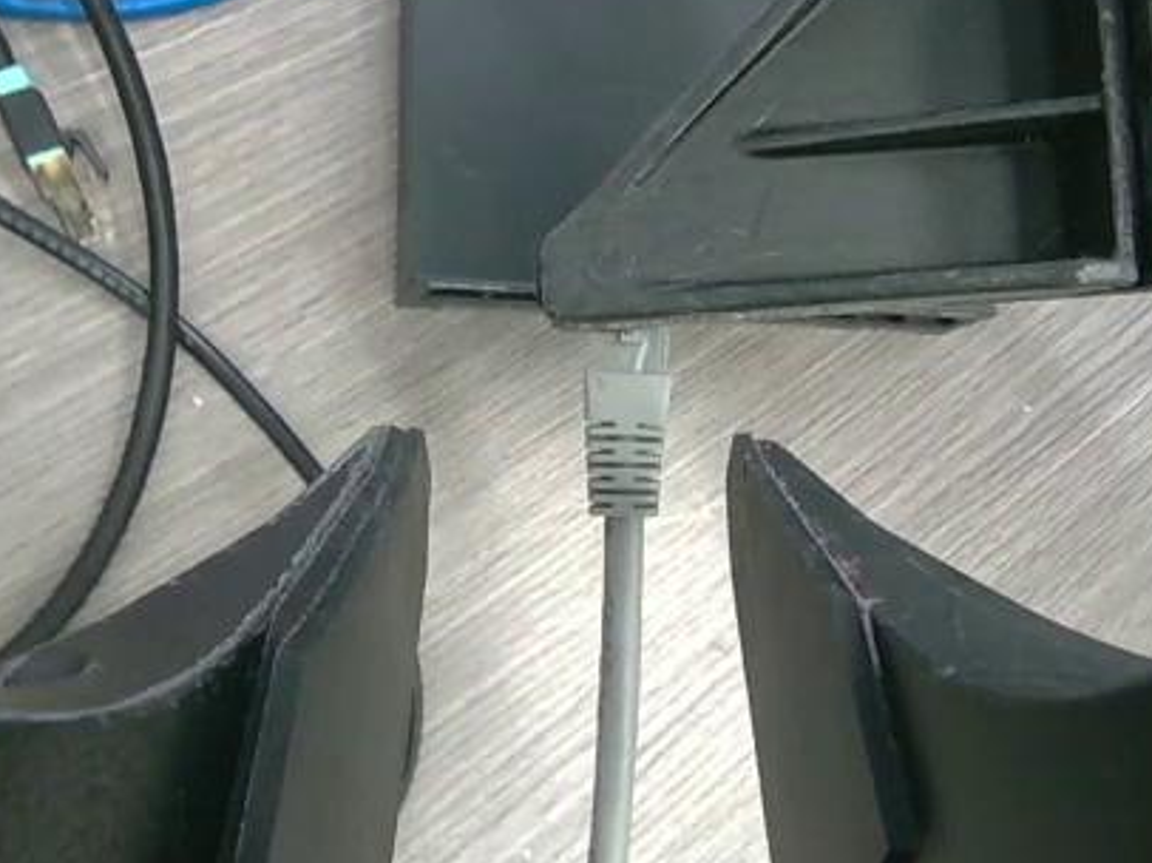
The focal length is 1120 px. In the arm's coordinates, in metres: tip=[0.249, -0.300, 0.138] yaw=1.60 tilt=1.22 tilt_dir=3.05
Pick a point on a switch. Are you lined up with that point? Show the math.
Switch: at (546, 97)
Spot straight below the gripper: (421, 566)
Error right in the picture ≈ 0.020 m
Error up in the picture ≈ 0.109 m
Picture right, in the arm's axes = (cos(yaw), sin(yaw)) = (cos(1.60), sin(1.60)) = (-0.029, 1.000)
Picture up, in the arm's axes = (-sin(yaw), cos(yaw)) = (-1.000, -0.029)
Move = error right × picture right + error up × picture up = 0.020 × (-0.029, 1.000) + 0.109 × (-1.000, -0.029) = (-0.110, 0.017) m
Target = tip + move = (0.249, -0.300) + (-0.110, 0.017) = (0.139, -0.283) m
Distance to move = √((-0.110)² + 0.017²) = 0.111 m
Lined up (within 0.02 m)? 0.111 ≥ 0.02, so no
